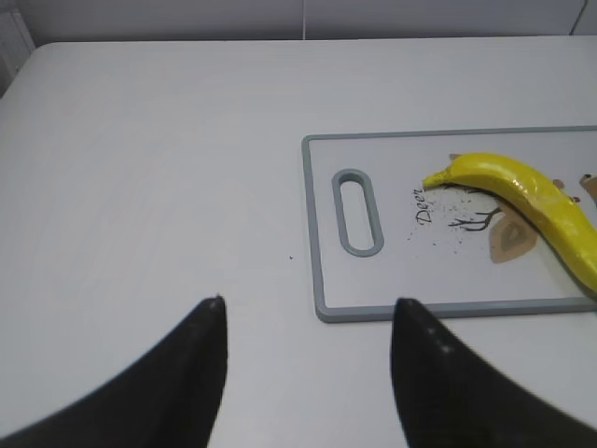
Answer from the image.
Does the cutting board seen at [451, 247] lie left or right of the jaws? Reply in plain English.
Right, no doubt.
What is the depth gap between the gripper fingertips and the cutting board, along the approach direction only? Reply in plain English.
About 285 mm.
